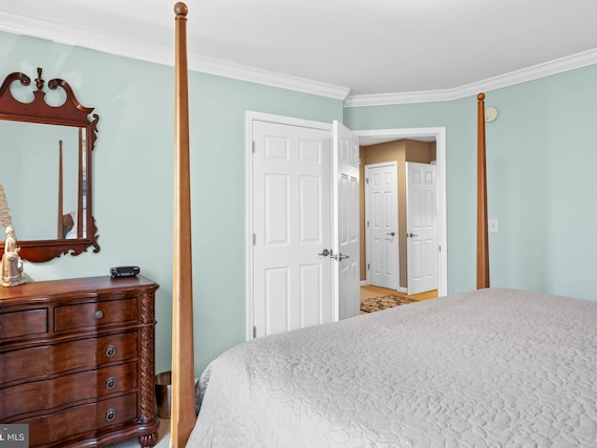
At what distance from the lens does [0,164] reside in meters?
2.18

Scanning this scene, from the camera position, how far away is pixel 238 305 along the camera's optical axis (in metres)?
3.02

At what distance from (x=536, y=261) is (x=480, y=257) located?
94 centimetres

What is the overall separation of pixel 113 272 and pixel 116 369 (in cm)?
56

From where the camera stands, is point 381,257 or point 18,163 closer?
point 18,163

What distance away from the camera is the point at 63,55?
238cm

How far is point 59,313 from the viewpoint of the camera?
1901 mm

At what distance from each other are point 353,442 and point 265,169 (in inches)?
98.5

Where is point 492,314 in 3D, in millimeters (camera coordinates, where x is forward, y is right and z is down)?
(1702, 832, 387)

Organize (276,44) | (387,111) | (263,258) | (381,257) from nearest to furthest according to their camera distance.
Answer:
(276,44)
(263,258)
(387,111)
(381,257)

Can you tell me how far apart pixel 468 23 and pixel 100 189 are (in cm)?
249

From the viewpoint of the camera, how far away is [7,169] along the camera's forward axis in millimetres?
2202

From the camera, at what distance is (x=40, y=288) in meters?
2.02

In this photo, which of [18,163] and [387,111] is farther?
[387,111]

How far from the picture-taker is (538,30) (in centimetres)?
249

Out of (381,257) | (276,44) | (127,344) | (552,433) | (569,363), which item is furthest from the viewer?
(381,257)

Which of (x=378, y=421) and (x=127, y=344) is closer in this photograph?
(x=378, y=421)

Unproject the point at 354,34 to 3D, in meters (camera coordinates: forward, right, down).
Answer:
(2.49, 0.35, -1.20)

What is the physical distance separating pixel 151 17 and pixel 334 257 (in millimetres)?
1985

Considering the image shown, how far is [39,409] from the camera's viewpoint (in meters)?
1.86

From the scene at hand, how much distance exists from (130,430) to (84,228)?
1.20 meters

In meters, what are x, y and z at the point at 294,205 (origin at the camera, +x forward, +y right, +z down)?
(3.24, -0.04, -0.16)

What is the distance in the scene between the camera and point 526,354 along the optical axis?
1.21 meters
